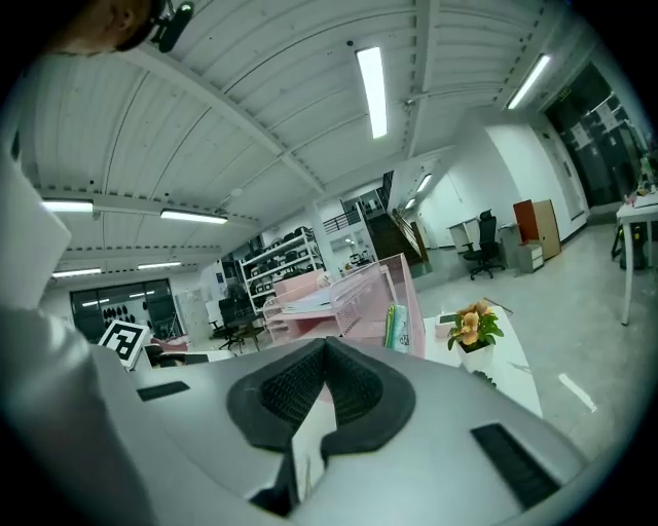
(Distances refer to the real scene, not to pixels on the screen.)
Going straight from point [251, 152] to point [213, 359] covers 248 cm.
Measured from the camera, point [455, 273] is 271 cm away.
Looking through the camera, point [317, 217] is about 344 cm away.
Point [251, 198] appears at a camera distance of 289 cm.
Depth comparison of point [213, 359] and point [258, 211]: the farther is point [258, 211].
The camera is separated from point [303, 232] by 306 cm.
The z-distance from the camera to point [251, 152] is 179 cm.
